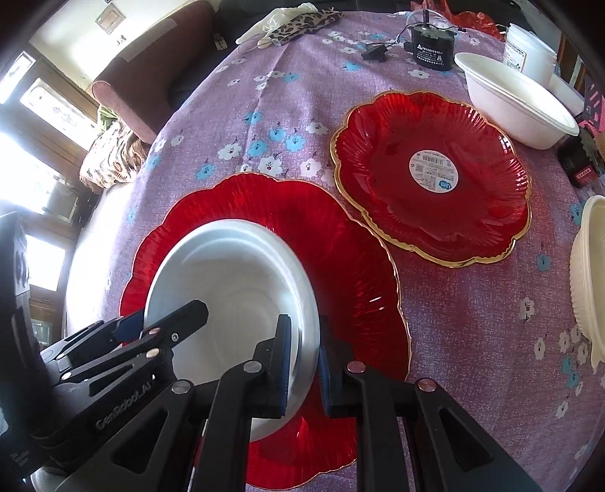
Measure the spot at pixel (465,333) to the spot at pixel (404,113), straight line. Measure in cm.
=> 18.5 cm.
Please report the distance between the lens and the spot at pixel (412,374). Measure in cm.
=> 12.3 cm.
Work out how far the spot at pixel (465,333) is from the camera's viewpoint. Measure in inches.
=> 4.7 in.
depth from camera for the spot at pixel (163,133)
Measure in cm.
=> 25.7 cm.
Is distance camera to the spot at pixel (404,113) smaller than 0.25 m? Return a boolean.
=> True
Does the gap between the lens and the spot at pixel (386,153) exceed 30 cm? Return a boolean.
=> False
